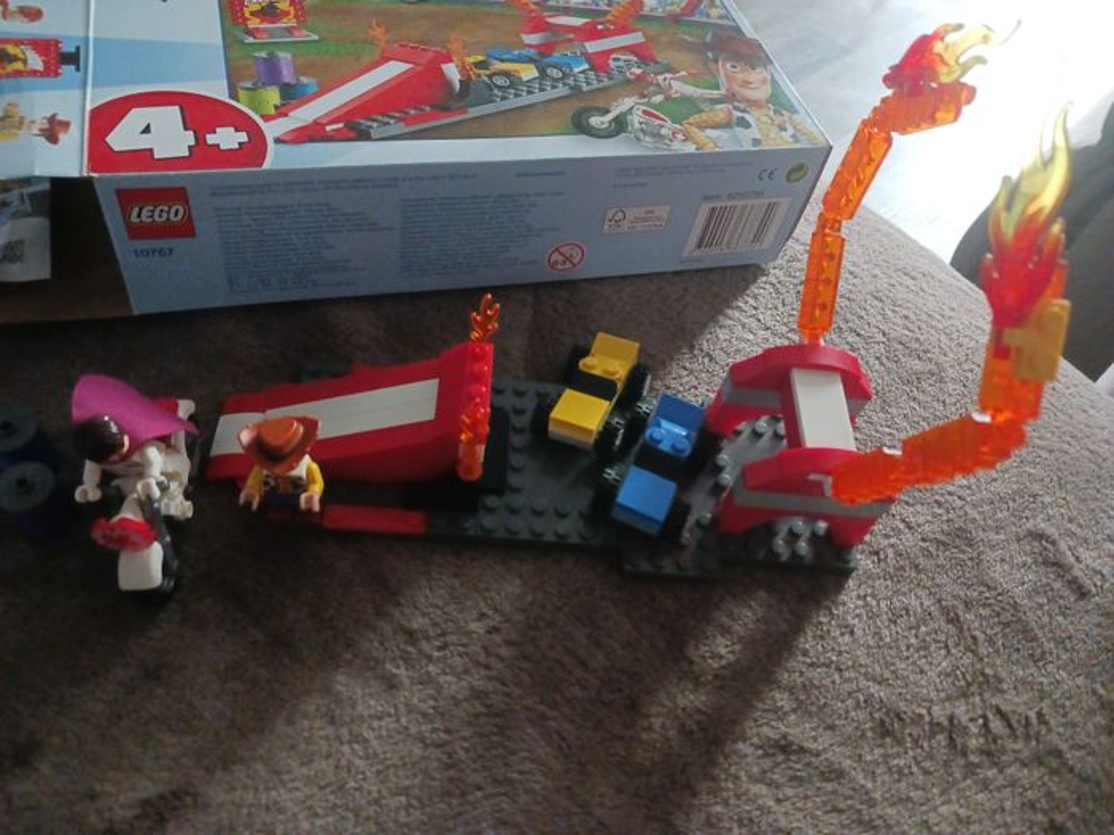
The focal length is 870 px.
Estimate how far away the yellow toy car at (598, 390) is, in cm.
31.1
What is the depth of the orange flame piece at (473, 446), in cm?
25.7
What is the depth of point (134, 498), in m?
0.24
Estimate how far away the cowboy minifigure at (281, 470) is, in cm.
25.3
